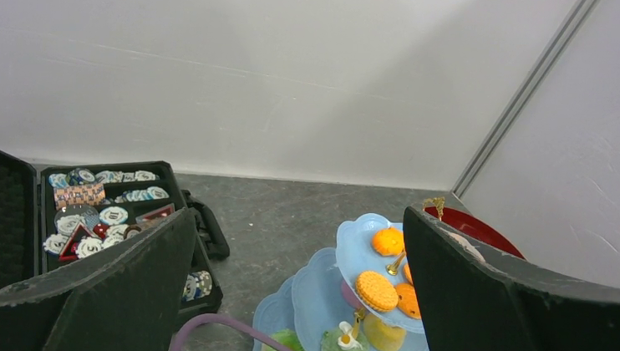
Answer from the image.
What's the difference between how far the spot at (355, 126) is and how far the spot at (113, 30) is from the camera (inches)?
About 10.3 in.

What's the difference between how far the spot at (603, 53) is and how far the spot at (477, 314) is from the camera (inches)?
About 27.3 in.

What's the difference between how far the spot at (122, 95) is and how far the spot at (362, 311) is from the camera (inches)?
About 7.8 in.

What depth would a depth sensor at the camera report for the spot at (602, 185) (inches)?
About 30.0 in.

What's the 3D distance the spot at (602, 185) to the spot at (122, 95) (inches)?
About 38.7 in.

